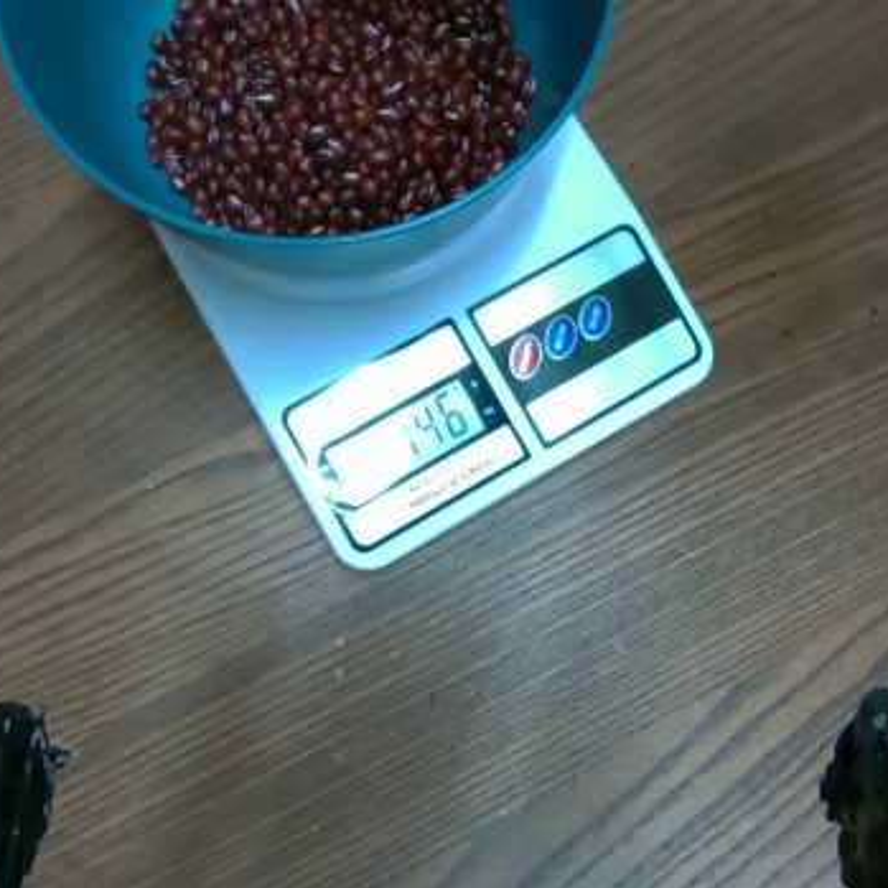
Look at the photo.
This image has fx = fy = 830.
Operator: Please report the left/right offset of the white scale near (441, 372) from the gripper. [cm]
Robot: 0.4 centimeters to the left.
Operator: Give the sideways, vertical and forward/back distances from the fingertips to the blue bowl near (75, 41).
a) 11.3 centimeters to the right, 7.7 centimeters up, 20.5 centimeters forward
b) 11.3 centimeters to the left, 7.7 centimeters down, 20.5 centimeters forward
c) 11.3 centimeters to the left, 7.7 centimeters up, 20.5 centimeters forward
d) 11.3 centimeters to the right, 7.7 centimeters down, 20.5 centimeters forward
Robot: c
Operator: How far is the display from my fingertips?
a) 36.7 centimeters
b) 19.8 centimeters
Robot: b
Operator: What forward distance along the gripper's pointing direction separates the fingertips from the white scale?
a) 20.1 centimeters
b) 5.1 centimeters
c) 10.1 centimeters
d) 39.8 centimeters
Robot: a
